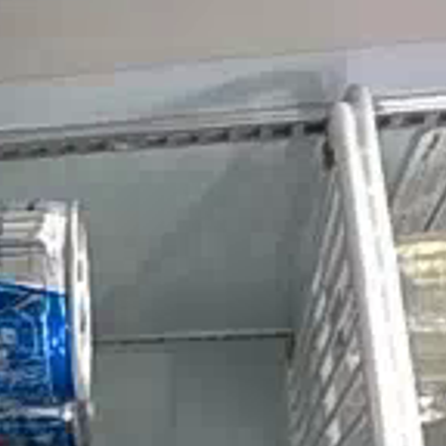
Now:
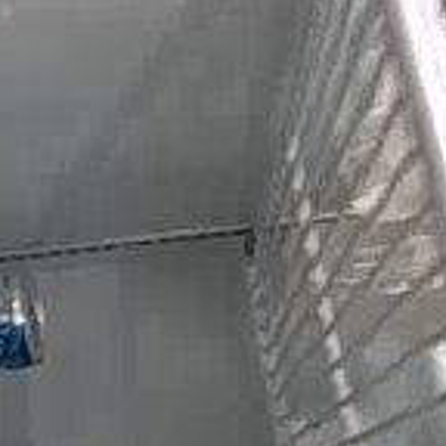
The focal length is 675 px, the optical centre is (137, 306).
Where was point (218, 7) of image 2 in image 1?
[246, 178]
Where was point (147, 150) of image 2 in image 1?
[192, 271]
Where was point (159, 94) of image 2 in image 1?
[200, 233]
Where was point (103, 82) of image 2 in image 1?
[152, 224]
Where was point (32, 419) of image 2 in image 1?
out of view
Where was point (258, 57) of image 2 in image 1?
[285, 211]
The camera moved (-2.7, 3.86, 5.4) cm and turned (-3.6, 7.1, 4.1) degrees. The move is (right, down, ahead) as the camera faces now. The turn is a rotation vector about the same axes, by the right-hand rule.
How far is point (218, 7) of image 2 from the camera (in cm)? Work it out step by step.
Match in image 1: (246, 178)
Lens distortion: small
Without the rotation = (246, 178) rotated by (3.6, -7.1, -4.1) degrees = (151, 131)
Shift in y = 131 - 7 = 124 px
Pixels from centre = 131 - 306 = -175 px
Depth = (focal length · move down - pixels from centre · move ahead) / shift = (675 · 3.86 - (-175) · 5.4) / 124 = (2605.5 - (-945)) / 124 = 3550.5 / 124 = 28.6 cm
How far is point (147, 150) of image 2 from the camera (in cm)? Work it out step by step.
Match in image 1: (192, 271)
Lens distortion: small
Without the rotation = (192, 271) rotated by (3.6, -7.1, -4.1) degrees = (104, 228)
Shift in y = 228 - 150 = 78 px
Pixels from centre = 228 - 306 = -78 px
Depth = (focal length · move down - pixels from centre · move ahead) / shift = (675 · 3.86 - (-78) · 5.4) / 78 = (2605.5 - (-421.2)) / 78 = 3026.7 / 78 = 38.8 cm
